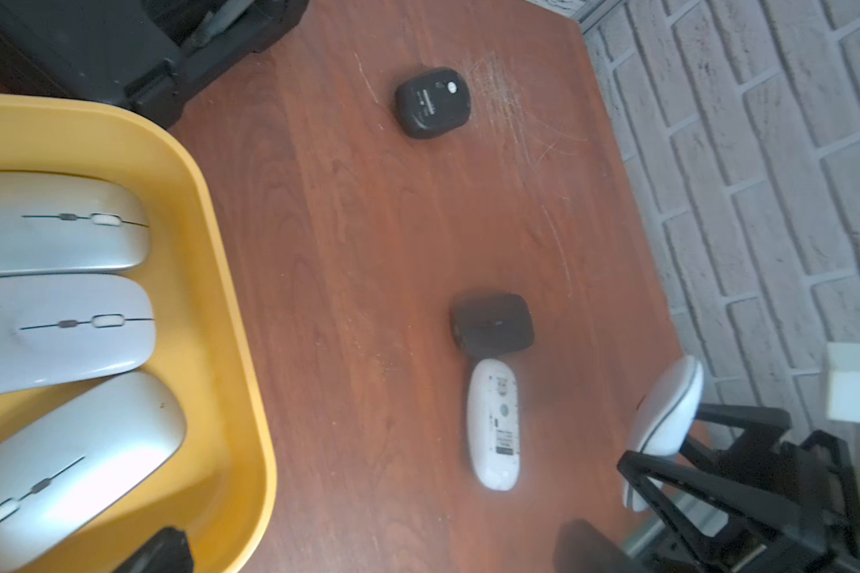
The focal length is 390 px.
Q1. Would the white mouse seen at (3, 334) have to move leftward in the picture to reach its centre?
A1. no

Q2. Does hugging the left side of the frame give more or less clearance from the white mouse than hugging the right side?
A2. less

